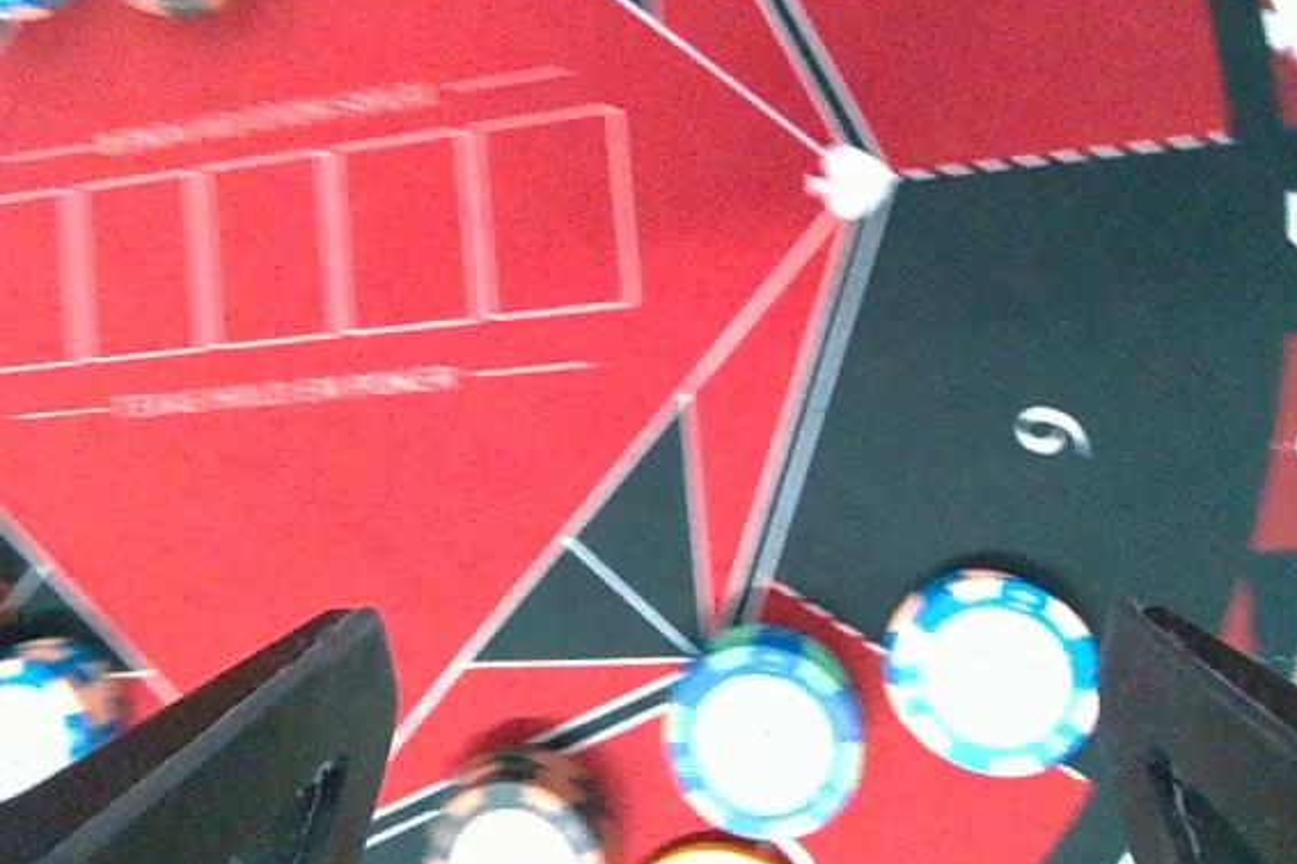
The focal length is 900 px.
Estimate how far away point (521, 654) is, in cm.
20.5
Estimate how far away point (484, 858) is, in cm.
19.1
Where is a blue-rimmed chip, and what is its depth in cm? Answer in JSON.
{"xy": [988, 672], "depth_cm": 17.9}
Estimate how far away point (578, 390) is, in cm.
20.4
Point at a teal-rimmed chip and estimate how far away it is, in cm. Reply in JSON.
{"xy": [764, 729], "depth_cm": 18.1}
